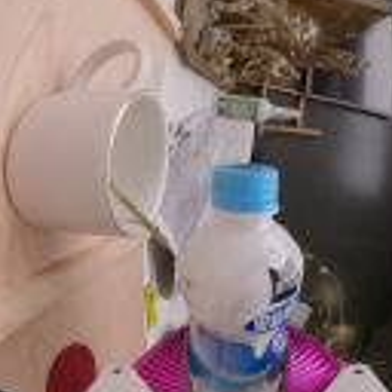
How do the white mug at pixel (87, 145) and the spot at pixel (390, 350) compare, which is closer to the camera? Use a full sentence.
Of the white mug at pixel (87, 145) and the spot at pixel (390, 350), the lower depth value goes to the white mug at pixel (87, 145).
Is it the case that the spot at pixel (84, 255) is closer to the camera than the spot at pixel (313, 127)?
Yep.
So how far away from us is the spot at pixel (243, 16) in this picture? Use a full sentence.
The distance from the camera to the spot at pixel (243, 16) comes out to 0.364 m.
Find the depth of the spot at pixel (320, 145). Use a full sentence.
The spot at pixel (320, 145) has a depth from the camera of 2.190 m.
Given the spot at pixel (163, 22) and the spot at pixel (341, 163), return the one closer to the camera. Use a full sentence.
In this photo, of the spot at pixel (163, 22) and the spot at pixel (341, 163), the one closer to the camera is the spot at pixel (163, 22).
